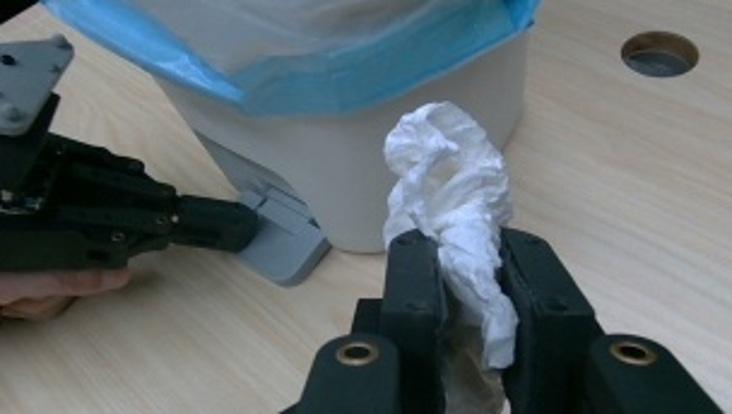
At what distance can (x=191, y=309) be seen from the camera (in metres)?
0.302

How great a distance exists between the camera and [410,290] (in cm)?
8.2

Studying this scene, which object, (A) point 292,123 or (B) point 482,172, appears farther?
(A) point 292,123

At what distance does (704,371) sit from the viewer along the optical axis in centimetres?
21.7

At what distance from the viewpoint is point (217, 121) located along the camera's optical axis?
0.247m

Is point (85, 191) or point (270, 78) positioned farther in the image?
point (85, 191)

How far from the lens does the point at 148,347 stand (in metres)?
0.293

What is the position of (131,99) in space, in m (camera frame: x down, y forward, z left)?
(-0.083, 0.435, 0.183)

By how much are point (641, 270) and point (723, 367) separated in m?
0.058

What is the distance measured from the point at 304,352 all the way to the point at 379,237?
0.233ft

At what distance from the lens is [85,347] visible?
302 mm

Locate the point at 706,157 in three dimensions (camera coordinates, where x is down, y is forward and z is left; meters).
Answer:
(-0.029, 0.285, -0.197)

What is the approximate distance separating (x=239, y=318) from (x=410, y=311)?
0.763 ft

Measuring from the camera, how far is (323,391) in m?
0.063

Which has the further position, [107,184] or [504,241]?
[107,184]

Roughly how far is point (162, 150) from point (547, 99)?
27.0 centimetres

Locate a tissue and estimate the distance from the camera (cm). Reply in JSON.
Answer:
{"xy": [451, 186], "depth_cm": 11.8}

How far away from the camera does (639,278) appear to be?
0.251 metres
